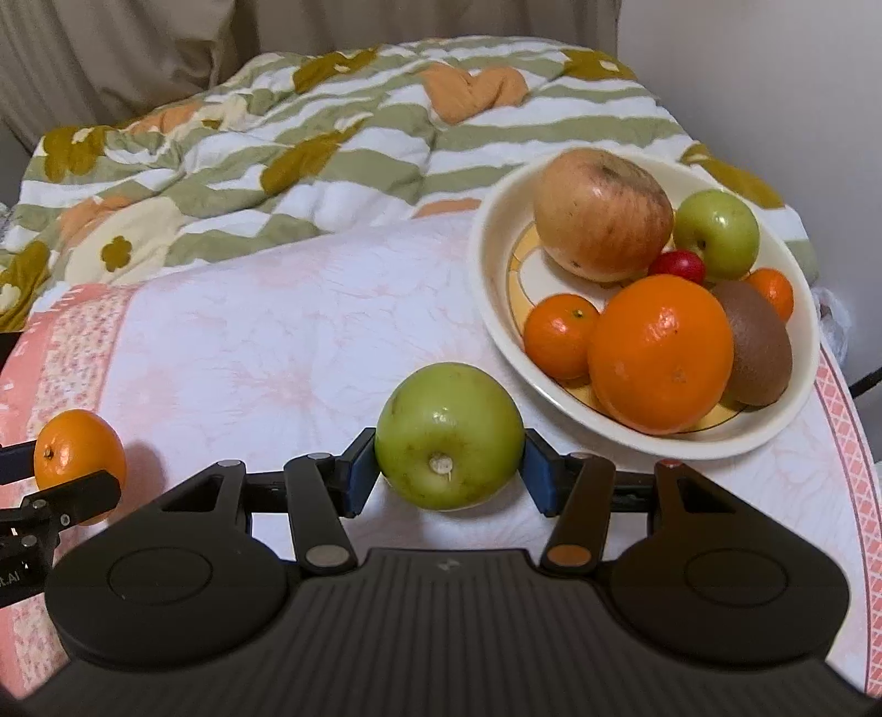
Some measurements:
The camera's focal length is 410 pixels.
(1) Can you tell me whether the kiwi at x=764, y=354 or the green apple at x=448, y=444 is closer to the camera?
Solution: the green apple
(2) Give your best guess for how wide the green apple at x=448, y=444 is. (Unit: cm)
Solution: 4.6 centimeters
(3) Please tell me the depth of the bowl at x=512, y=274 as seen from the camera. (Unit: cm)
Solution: 21.9 centimeters
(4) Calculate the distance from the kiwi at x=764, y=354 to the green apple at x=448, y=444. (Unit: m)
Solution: 0.147 meters
